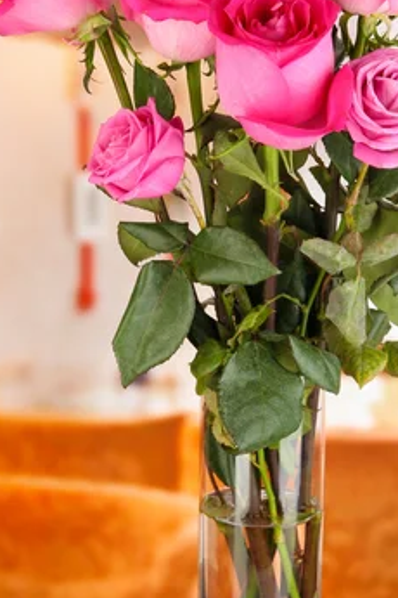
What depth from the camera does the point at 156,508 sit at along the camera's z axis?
135cm

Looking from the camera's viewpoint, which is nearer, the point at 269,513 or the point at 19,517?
the point at 269,513

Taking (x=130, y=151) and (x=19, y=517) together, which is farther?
(x=19, y=517)

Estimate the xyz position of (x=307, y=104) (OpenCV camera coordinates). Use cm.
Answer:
(7, -12, 83)

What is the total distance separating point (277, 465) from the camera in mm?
977

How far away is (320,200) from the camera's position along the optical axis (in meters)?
1.20

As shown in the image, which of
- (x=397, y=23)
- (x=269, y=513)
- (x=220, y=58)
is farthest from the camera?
(x=397, y=23)

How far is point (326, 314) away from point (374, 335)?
0.28 feet

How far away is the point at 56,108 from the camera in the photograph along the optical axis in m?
1.32

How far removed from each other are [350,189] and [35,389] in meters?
0.52

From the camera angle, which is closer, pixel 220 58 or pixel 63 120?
pixel 220 58

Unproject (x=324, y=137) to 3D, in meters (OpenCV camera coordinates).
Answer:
(0.09, -0.11, 0.89)

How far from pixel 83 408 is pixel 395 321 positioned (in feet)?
1.38

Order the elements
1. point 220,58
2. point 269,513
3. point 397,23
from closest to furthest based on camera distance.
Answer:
1. point 220,58
2. point 269,513
3. point 397,23

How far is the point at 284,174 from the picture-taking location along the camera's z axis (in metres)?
1.00

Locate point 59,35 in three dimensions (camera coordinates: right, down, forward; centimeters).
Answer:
(-14, -26, 131)

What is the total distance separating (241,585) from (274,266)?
261 mm

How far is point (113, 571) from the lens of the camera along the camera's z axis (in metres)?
1.36

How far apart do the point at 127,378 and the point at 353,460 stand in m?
0.51

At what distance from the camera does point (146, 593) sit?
136 centimetres

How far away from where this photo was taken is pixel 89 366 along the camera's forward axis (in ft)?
4.37

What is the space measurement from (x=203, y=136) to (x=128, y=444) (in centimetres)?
46

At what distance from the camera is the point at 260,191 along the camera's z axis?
3.19 feet
